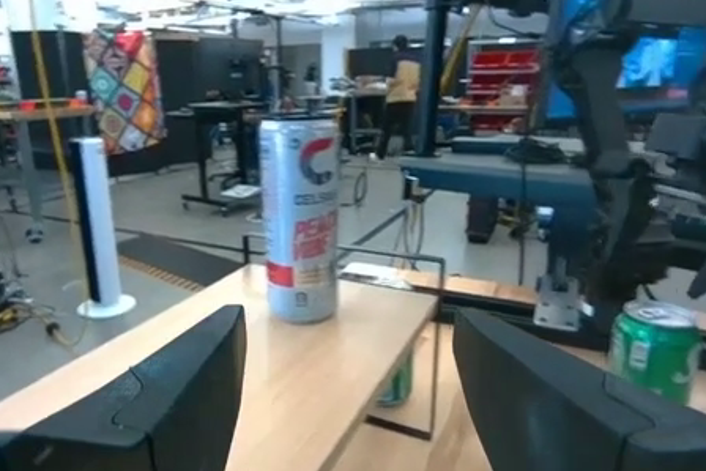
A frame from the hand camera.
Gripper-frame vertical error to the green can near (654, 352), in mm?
Go 182 mm down.
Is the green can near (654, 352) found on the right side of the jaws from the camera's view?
Yes
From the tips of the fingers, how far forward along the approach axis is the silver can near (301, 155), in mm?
258 mm more.
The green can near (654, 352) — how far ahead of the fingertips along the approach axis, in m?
The green can near (654, 352): 0.277 m.
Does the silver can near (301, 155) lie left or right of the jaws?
Easy: left.
